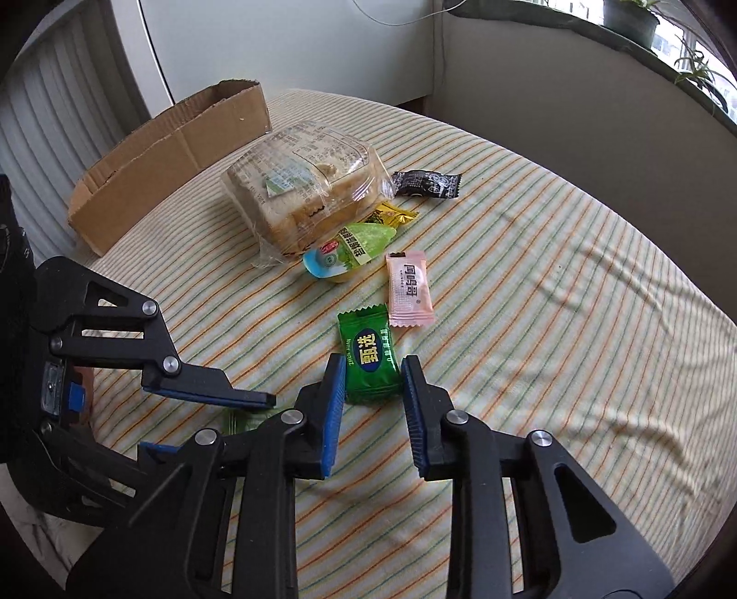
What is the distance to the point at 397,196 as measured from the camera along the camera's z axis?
190 millimetres

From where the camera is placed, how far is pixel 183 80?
258mm

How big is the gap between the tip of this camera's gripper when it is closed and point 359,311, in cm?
2.8

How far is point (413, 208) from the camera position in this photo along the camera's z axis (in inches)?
7.11

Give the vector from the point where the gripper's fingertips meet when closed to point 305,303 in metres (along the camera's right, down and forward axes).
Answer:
(-0.035, -0.030, 0.018)

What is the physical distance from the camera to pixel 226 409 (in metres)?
0.117

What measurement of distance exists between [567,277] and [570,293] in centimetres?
1.2

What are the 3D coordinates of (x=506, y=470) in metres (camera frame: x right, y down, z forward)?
(0.038, 0.050, 0.061)

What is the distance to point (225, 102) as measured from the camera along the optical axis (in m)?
0.211

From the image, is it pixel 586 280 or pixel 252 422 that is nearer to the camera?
pixel 252 422

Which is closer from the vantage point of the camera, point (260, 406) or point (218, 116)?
point (260, 406)

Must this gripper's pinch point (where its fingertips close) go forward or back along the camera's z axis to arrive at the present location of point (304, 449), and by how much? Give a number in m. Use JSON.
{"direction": "back", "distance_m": 0.062}

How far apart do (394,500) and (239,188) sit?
0.671 ft

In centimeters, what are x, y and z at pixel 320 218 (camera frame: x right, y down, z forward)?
(-2.7, -4.1, 15.3)

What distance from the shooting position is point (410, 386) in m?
0.095

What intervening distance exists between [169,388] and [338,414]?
0.066 meters

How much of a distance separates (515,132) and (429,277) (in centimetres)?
60.7

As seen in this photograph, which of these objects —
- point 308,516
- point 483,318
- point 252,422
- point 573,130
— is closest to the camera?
point 308,516

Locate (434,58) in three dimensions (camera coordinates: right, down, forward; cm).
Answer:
(16.6, -59.9, 53.4)

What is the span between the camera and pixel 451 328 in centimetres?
13.4

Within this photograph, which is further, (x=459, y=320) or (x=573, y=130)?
(x=573, y=130)

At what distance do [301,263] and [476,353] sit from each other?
0.354 ft

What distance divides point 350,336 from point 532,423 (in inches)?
3.73

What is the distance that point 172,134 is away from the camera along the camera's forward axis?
190 millimetres

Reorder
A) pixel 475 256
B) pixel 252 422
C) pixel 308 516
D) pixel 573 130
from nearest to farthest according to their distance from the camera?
pixel 308 516 < pixel 252 422 < pixel 475 256 < pixel 573 130

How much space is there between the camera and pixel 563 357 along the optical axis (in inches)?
4.62

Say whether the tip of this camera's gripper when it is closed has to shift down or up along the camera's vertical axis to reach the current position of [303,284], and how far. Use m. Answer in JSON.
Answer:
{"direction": "up", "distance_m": 0.040}
